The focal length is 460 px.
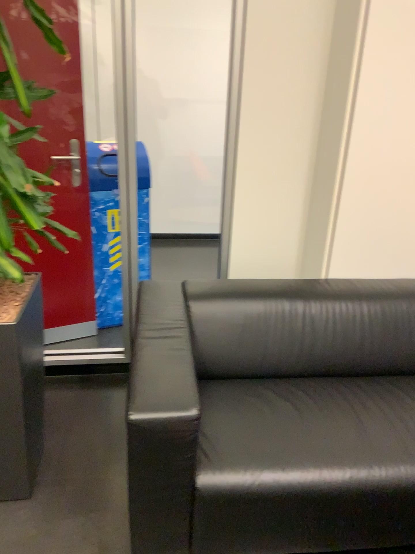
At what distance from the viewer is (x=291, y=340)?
178 cm

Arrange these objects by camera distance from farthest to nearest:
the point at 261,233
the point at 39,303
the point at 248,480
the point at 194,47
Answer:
the point at 194,47, the point at 261,233, the point at 39,303, the point at 248,480

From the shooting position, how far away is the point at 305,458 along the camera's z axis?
133cm

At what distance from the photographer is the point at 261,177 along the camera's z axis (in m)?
2.06

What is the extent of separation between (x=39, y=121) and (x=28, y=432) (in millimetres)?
1440

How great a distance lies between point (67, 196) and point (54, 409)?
106 cm

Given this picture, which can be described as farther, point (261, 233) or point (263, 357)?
point (261, 233)

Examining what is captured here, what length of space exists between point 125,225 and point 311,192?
0.85 metres

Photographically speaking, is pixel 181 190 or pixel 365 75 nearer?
pixel 365 75

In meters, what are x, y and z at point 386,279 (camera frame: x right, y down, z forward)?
(0.78, 0.04, 2.00)

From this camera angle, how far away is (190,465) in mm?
1235

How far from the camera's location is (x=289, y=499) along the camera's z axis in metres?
1.30

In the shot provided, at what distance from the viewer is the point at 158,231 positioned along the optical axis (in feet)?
14.3

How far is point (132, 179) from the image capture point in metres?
2.03

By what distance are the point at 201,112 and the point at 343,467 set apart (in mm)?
3377

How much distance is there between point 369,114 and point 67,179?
55.3 inches

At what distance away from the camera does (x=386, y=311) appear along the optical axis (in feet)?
5.96

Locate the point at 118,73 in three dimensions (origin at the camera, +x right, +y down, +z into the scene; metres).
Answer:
(-0.36, -0.80, 1.88)

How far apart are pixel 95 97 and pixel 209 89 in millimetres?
971

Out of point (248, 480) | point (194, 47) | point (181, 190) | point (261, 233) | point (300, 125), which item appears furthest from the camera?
point (181, 190)

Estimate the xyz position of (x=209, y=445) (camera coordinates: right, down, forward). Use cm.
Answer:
(1, 51, 136)

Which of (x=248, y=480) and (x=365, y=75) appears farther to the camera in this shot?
(x=365, y=75)

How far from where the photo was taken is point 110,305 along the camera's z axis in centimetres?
269
